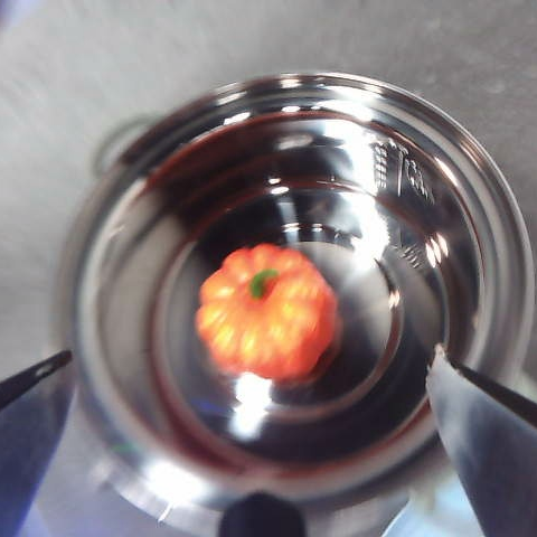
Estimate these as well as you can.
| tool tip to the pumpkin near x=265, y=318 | 13.4cm |
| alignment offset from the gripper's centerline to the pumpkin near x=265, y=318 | 0.7cm to the right; 5.0cm down |
